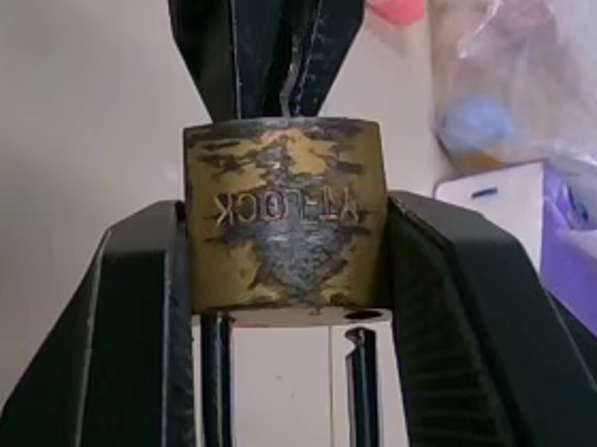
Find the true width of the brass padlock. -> 0.022 m
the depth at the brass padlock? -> About 0.092 m from the camera.
